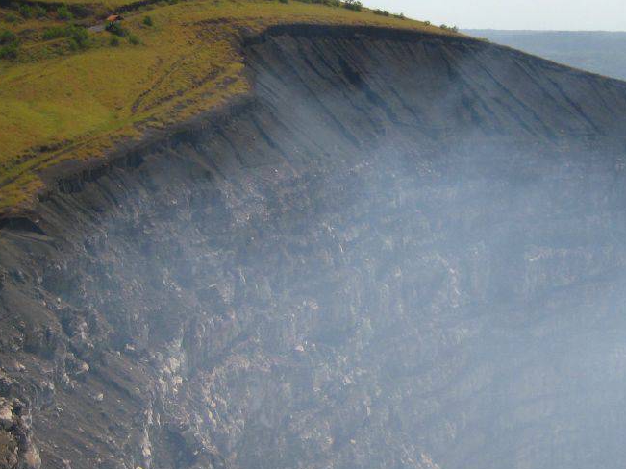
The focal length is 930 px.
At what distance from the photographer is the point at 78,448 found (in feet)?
160

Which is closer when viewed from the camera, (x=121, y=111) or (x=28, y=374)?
(x=28, y=374)

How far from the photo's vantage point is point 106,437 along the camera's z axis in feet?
168

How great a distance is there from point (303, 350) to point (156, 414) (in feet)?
60.3

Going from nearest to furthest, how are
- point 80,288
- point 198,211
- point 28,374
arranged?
point 28,374 → point 80,288 → point 198,211

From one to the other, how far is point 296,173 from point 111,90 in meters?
17.0

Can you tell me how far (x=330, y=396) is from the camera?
243ft

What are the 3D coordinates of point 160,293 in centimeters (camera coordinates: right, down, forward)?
(-1010, 400, 6332)

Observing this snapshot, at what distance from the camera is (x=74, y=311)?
181 ft

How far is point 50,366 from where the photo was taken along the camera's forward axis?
50.9 meters

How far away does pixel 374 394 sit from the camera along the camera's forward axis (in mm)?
77452

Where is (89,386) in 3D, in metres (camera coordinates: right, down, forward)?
(-12.62, 8.71, 53.94)

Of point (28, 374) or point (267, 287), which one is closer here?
point (28, 374)

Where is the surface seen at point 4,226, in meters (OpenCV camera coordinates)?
(-18.32, -0.37, 58.11)

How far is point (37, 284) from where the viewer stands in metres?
54.3

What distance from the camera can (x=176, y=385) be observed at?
201 feet

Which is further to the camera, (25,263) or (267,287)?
(267,287)

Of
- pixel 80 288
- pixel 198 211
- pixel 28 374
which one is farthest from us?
pixel 198 211

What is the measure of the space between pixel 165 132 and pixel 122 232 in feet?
39.7

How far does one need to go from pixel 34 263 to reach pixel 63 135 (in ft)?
59.8

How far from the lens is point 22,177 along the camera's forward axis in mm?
64569

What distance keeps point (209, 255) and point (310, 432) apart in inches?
632

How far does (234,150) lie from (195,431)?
24.0 metres
